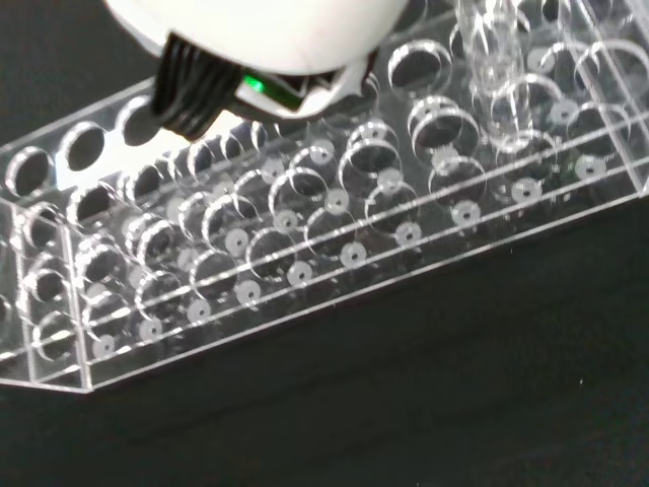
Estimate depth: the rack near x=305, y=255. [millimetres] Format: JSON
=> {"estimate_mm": 263}
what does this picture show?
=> a white gripper with a black ribbed tip and a green light is over a clear plastic rack with rows of round holes and a clear tube in it, on a dark surface.
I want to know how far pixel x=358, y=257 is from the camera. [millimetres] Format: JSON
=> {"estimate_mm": 258}
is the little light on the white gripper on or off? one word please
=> on
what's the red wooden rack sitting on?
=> it's clear plastic, not red wood, and it's on a dark surface
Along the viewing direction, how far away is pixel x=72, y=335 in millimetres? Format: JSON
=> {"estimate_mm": 288}
